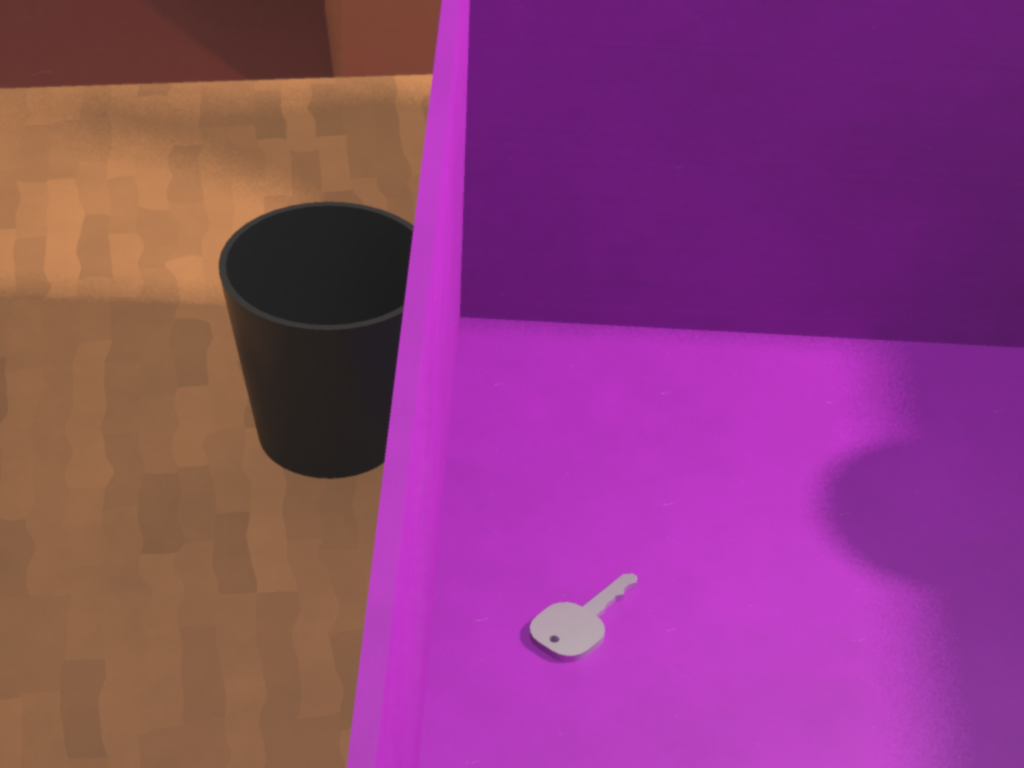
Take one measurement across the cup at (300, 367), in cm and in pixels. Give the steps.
Actual span ~ 11.5 cm
Edges: (288, 469), (321, 202)
Span in pixels = sqrt((321 - 288)**2 + (469 - 202)**2) = 269 px
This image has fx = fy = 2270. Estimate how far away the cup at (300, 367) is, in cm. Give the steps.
Depth = focal length * actual span / span in pixels = 2270 * 11.5 / 269 = 97.0 cm
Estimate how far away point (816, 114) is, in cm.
97.4
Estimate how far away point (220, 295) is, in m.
1.06
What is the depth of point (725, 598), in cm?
91.1
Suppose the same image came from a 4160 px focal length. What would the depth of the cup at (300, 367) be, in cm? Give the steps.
Depth = focal length * actual span / span in pixels = 4160 * 11.5 / 269 = 177.8 cm
